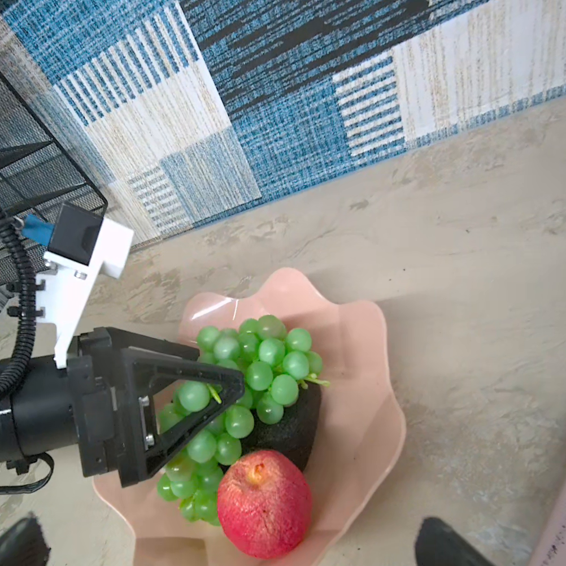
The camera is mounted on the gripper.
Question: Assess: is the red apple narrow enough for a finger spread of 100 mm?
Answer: Yes

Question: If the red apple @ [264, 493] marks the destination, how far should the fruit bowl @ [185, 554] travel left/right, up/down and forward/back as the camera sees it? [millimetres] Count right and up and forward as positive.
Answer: (+51, +55, -37)

